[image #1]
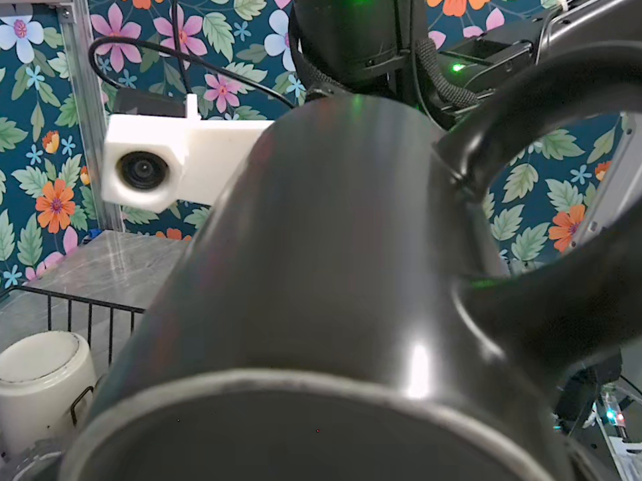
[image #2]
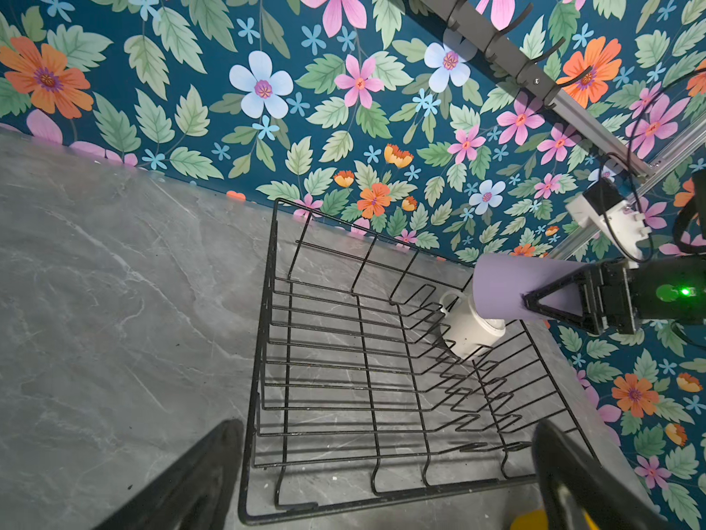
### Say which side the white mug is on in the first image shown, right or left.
Left

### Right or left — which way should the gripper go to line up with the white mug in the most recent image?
Right

